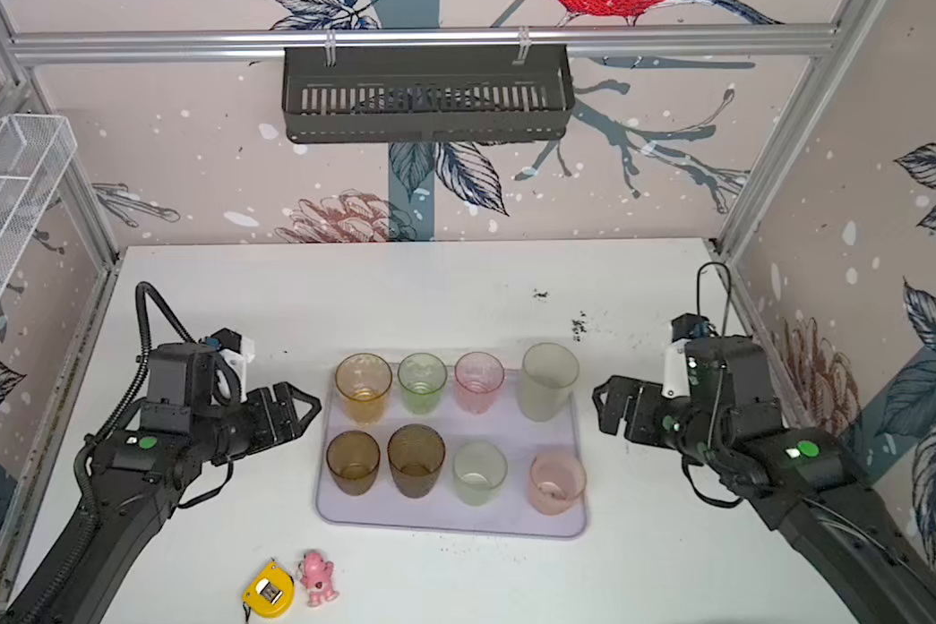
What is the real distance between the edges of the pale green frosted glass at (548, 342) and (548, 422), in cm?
13.8
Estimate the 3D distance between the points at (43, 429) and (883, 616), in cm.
107.8
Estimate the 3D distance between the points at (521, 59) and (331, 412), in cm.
59.2
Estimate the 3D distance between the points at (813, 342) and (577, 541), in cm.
50.9
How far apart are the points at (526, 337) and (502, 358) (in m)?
0.15
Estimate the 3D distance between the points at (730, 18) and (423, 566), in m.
0.89
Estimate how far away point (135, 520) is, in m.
0.52
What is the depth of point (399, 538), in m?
0.89
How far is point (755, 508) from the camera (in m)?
0.55
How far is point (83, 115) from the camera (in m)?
1.05
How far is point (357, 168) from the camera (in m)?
1.13
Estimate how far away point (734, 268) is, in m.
1.24
